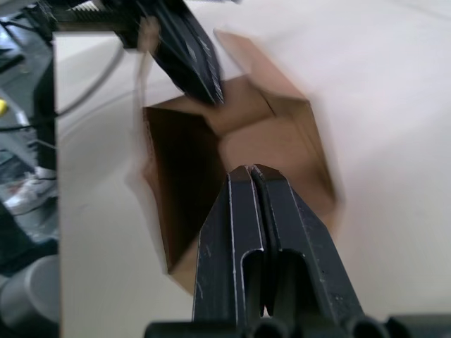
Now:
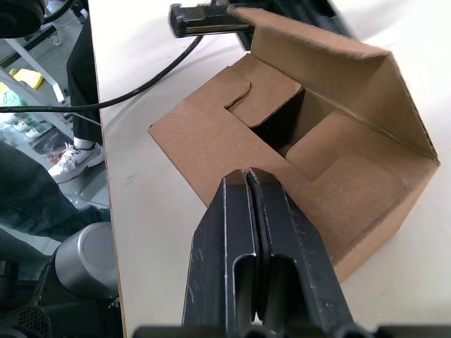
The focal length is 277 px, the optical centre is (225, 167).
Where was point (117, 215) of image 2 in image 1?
[67, 247]
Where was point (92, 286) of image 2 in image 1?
[40, 324]
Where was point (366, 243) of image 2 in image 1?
hidden
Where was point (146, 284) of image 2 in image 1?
[89, 316]
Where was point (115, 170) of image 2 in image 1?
[68, 200]
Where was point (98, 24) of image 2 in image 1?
[62, 59]
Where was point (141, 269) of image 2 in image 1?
[86, 300]
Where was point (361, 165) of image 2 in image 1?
hidden
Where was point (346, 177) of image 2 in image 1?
hidden
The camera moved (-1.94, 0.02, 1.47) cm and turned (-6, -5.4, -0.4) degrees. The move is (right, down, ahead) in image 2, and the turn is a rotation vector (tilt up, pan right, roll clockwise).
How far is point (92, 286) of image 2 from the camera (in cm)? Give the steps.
In image 1: (40, 324)
Lens distortion: small
Corrected for the turn = (40, 324) rotated by (6, 5.4, 0.4) degrees = (83, 280)
Parallax in x = 83 - 92 = -9 px, too small to triangulate
Estimated depth ≈ 30.9 cm
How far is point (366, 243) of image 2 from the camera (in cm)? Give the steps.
In image 1: hidden, so can't triangulate
Estimated depth ≈ 9.2 cm
